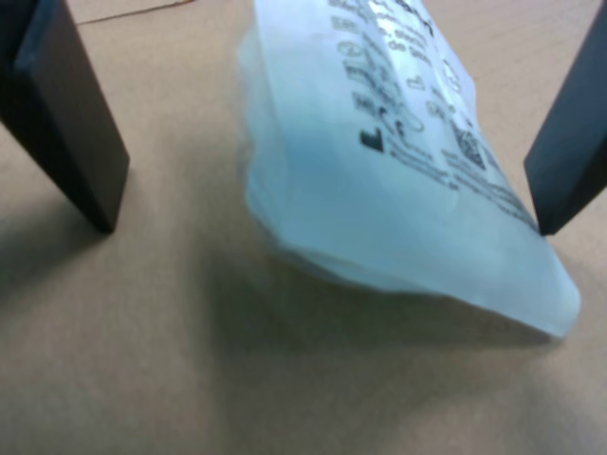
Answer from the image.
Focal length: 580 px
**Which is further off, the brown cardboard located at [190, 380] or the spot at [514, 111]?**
The spot at [514, 111].

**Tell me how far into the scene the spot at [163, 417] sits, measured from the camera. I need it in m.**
0.090 m.

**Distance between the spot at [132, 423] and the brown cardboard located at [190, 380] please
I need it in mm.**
11 mm.

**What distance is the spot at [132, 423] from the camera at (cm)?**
8.9 cm.

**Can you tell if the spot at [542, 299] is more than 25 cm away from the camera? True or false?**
False.

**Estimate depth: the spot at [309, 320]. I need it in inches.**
4.2 in.

